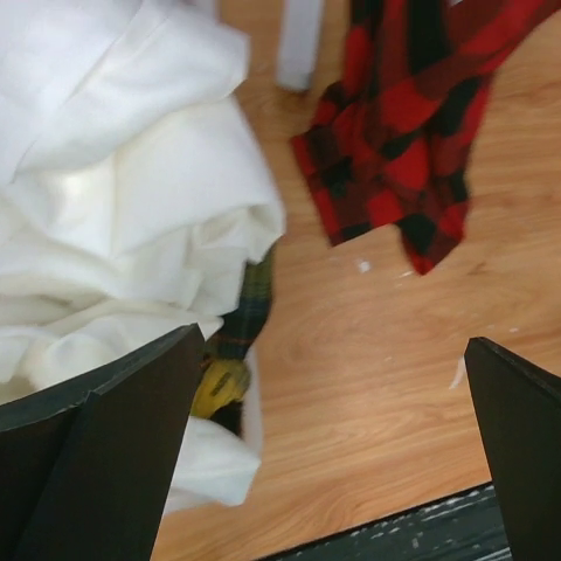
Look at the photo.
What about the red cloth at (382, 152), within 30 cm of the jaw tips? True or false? True.
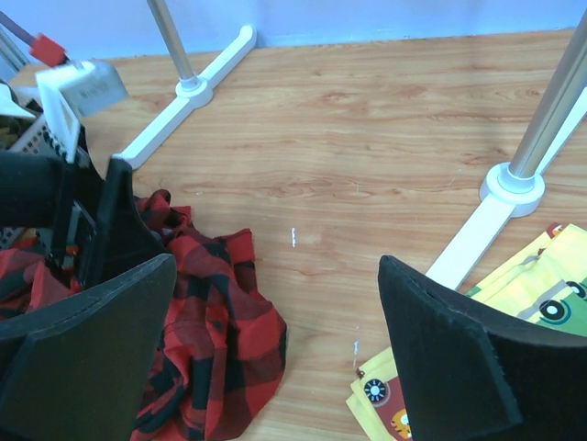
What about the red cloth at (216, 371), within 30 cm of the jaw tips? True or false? True.
